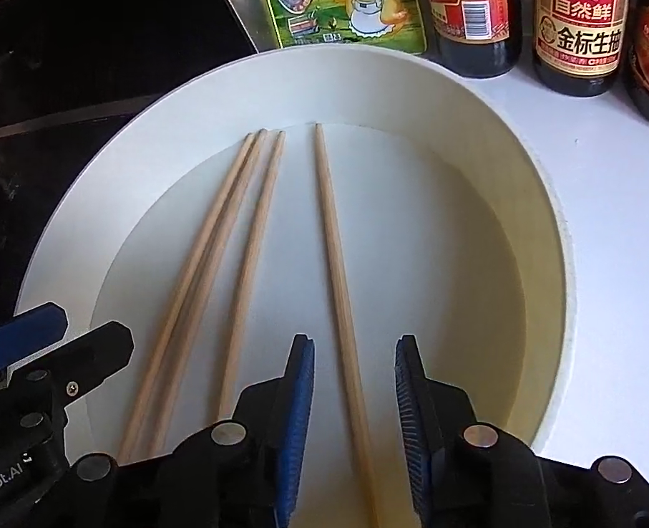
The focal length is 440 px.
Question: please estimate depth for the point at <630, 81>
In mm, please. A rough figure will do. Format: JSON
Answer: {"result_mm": 226}

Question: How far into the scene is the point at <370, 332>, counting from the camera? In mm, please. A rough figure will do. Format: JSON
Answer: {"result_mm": 204}

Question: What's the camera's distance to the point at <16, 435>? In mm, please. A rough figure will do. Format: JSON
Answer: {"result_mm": 85}

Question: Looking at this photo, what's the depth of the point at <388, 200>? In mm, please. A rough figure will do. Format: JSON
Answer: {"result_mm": 231}

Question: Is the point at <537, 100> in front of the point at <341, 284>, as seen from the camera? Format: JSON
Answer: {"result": false}

